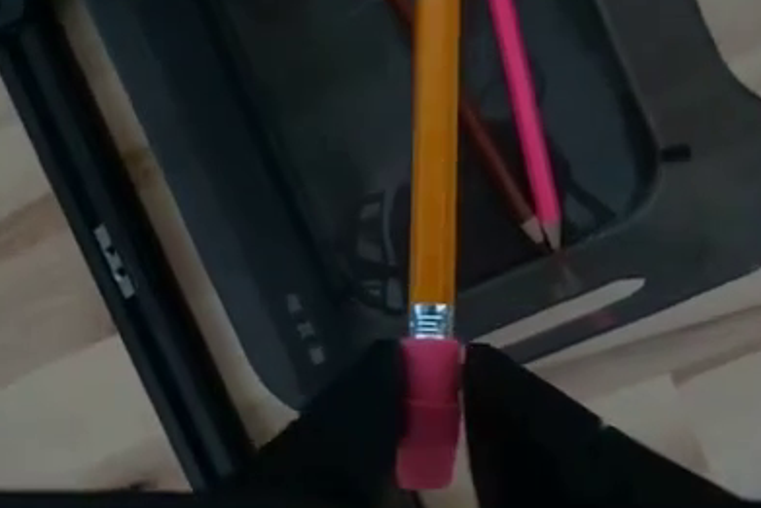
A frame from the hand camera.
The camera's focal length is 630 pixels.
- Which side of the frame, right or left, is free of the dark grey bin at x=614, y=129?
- Left.
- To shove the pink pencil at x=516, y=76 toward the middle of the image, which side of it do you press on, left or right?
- Right.
